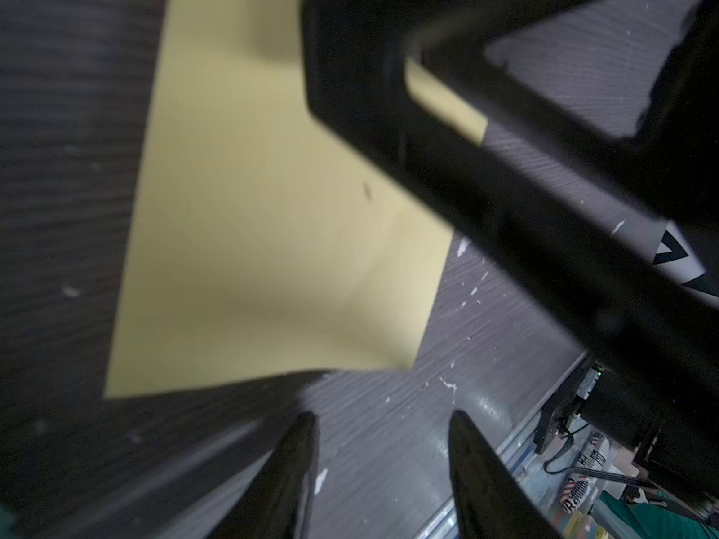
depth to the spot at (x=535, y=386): 10 inches.
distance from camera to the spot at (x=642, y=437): 12 inches.
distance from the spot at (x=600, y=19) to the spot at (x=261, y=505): 8 inches.
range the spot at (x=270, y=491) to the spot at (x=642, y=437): 16 inches.
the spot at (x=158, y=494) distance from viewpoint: 3 inches.
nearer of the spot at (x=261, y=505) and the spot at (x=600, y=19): The spot at (x=261, y=505).
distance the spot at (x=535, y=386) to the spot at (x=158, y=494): 11 inches.
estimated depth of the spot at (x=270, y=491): 3 inches.
